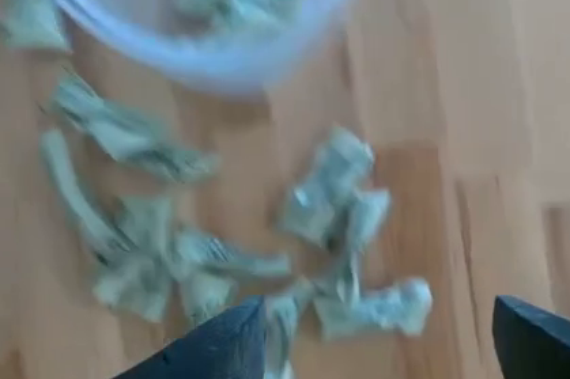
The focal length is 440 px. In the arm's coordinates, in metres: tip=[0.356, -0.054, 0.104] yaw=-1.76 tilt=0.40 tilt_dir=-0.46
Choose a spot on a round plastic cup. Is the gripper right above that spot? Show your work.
Round plastic cup: at (129, 18)
Spot straight below the gripper: (338, 280)
Error right in the picture: about -0.099 m
Error up in the picture: about 0.123 m
Picture right, in the arm's axes = (cos(yaw), sin(yaw)) = (cos(-1.76), sin(-1.76)) = (-0.188, -0.982)
Picture up, in the arm's axes = (-sin(yaw), cos(yaw)) = (0.982, -0.188)
Move = error right * picture right + error up * picture up = -0.099 * (-0.188, -0.982) + 0.123 * (0.982, -0.188) = (0.139, 0.074) m
Target = tip + move = (0.356, -0.054) + (0.139, 0.074) = (0.495, 0.020) m
Length of the move = sqrt(0.139^2 + 0.074^2) = 0.157 m
Lined up (within 0.02 m)? 0.157 >= 0.02, so no
